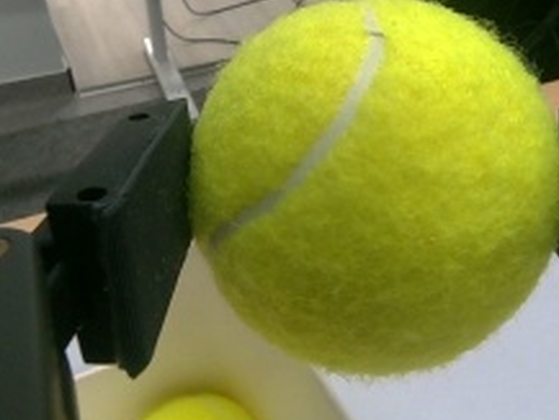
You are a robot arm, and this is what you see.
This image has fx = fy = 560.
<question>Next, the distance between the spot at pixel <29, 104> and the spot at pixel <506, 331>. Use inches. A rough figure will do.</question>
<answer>They're about 65 in apart.</answer>
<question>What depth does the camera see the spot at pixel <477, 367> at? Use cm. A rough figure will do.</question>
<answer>Maybe 33 cm.</answer>
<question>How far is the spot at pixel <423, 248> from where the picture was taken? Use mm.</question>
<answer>Close to 83 mm.</answer>
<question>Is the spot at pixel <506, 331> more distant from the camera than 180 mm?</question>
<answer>Yes</answer>
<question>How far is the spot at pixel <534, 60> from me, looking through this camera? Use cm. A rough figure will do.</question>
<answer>154 cm, roughly.</answer>
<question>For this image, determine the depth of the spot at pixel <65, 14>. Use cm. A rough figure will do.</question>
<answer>Approximately 214 cm.</answer>
